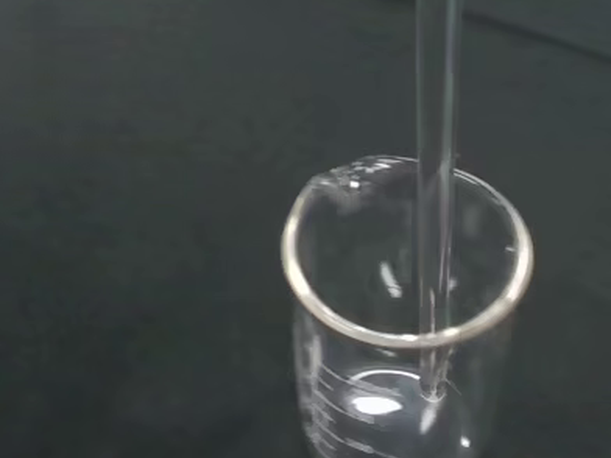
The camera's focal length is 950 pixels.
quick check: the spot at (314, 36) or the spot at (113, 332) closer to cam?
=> the spot at (113, 332)
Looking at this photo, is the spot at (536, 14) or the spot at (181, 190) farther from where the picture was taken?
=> the spot at (536, 14)
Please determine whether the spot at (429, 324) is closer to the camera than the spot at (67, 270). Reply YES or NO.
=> YES
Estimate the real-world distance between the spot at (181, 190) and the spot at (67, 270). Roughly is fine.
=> 6cm
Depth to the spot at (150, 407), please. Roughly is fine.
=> 34cm
